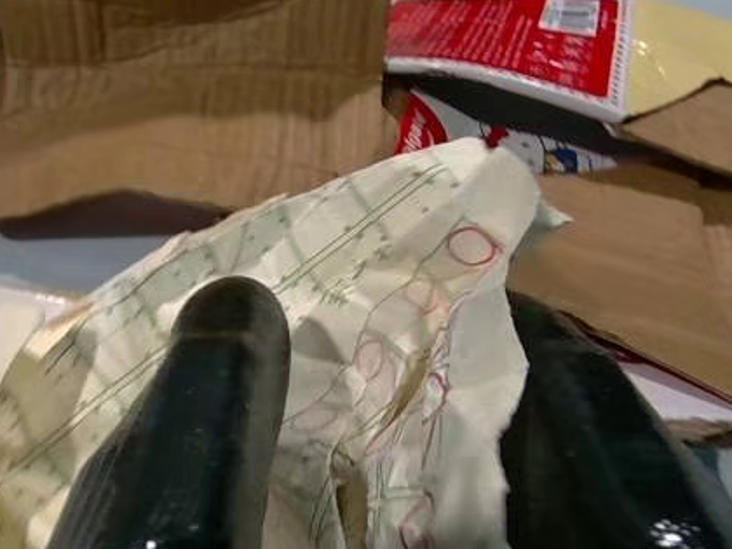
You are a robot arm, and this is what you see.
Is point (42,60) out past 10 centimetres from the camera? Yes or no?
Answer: Yes
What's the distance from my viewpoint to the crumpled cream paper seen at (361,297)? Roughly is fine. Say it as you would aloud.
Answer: Twelve centimetres
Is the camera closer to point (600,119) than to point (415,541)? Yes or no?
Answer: No
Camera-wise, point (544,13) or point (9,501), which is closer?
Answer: Point (9,501)
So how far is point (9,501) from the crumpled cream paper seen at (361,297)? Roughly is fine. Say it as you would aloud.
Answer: Six centimetres
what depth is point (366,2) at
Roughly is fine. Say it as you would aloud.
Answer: Nineteen centimetres
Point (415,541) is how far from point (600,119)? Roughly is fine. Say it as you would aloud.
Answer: Fifteen centimetres
